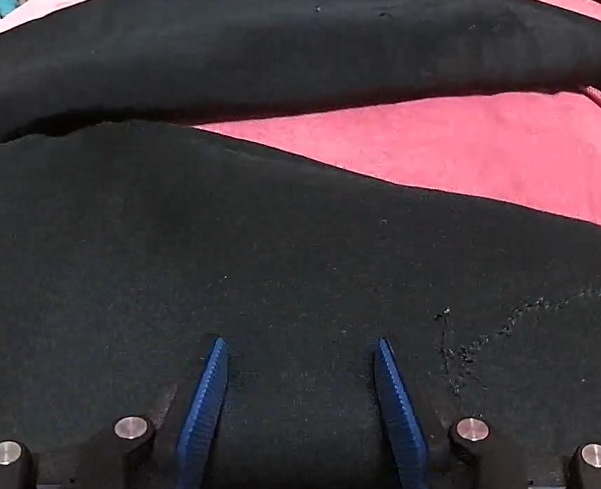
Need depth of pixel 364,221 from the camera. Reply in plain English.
About 5 in.

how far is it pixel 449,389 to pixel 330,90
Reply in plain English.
I get 6 in.

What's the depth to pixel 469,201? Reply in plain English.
The camera is 6 in from pixel 469,201.

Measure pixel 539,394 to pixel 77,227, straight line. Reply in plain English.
Estimated: 6 in.

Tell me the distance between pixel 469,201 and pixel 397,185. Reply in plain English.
approx 1 in

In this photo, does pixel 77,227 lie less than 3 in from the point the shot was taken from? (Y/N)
N.

